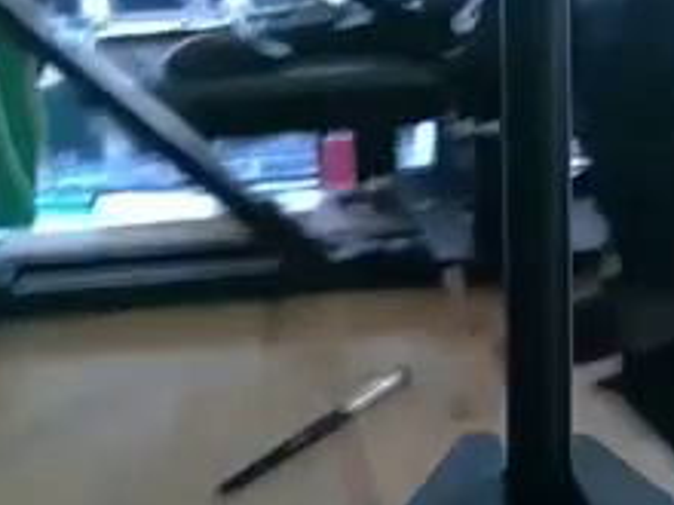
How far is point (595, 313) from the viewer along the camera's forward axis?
0.296m

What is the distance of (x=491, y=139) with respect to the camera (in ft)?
2.131

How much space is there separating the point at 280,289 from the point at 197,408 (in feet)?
0.500

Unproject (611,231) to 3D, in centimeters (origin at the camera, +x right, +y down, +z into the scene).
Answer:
(10.0, -0.8, 35.2)

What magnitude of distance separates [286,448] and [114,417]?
0.100m

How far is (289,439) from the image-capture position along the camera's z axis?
471mm

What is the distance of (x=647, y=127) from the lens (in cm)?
34.2

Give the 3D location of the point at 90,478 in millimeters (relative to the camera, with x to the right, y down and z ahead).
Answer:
(-108, 102, 453)

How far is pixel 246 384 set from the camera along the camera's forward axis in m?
0.531

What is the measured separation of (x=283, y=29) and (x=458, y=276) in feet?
1.855

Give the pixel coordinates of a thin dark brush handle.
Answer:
[525,117]

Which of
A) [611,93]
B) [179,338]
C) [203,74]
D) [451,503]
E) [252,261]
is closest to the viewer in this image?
[451,503]

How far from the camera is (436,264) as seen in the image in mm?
640

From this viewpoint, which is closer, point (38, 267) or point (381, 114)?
point (38, 267)

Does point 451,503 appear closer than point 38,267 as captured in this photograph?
Yes

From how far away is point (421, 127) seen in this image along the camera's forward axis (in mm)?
1016

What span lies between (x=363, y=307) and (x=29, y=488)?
238 millimetres

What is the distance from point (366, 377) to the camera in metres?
0.528
